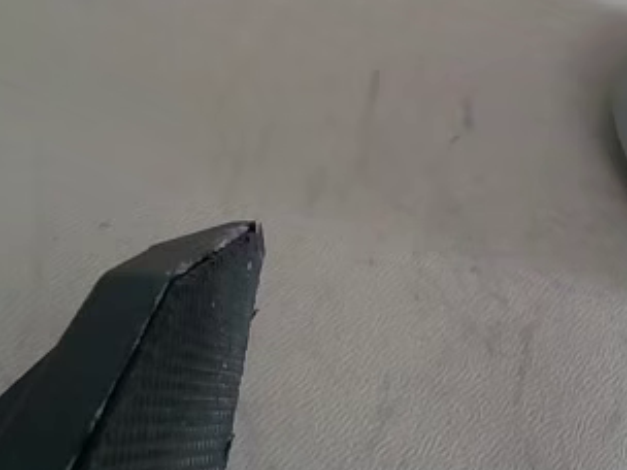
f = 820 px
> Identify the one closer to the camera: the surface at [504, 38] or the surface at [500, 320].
the surface at [500, 320]
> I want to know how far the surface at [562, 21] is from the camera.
20.9 cm
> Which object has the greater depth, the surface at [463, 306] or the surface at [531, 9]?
the surface at [531, 9]
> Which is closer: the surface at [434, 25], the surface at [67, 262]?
the surface at [67, 262]
